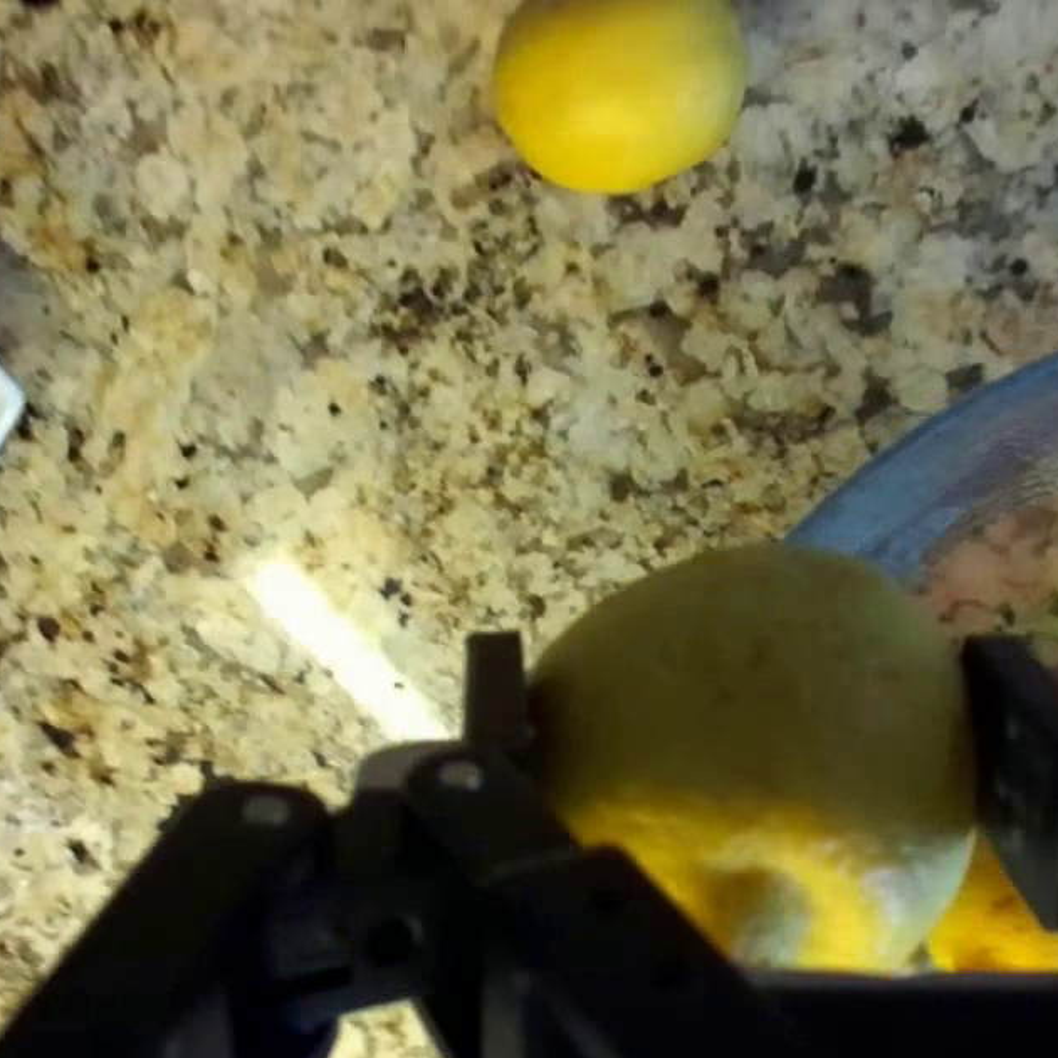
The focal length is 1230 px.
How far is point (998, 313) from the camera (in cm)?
33.7
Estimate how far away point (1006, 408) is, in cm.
25.8
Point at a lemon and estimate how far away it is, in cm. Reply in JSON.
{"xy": [617, 69], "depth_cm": 28.3}
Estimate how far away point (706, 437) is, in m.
0.359
